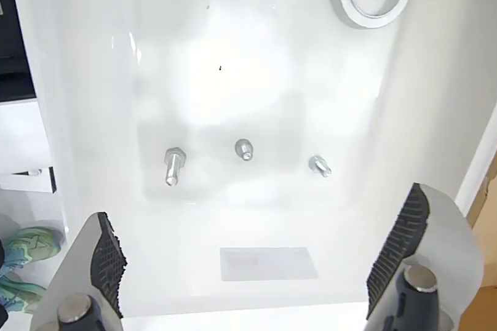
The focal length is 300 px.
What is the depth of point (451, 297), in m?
0.081
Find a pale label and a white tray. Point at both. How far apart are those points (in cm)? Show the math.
Pale label: pixel (264, 263), depth: about 18.8 cm
White tray: pixel (254, 64), depth: about 19.2 cm
Difference across the image: about 12.9 cm
Depth difference = 19.2 - 18.8 = 0.4 cm
Total distance = sqrt(difference across the image^2 + depth difference^2) = sqrt(12.9^2 + 0.4^2) = 12.9 cm
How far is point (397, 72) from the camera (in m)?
0.211
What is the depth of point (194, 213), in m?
0.238
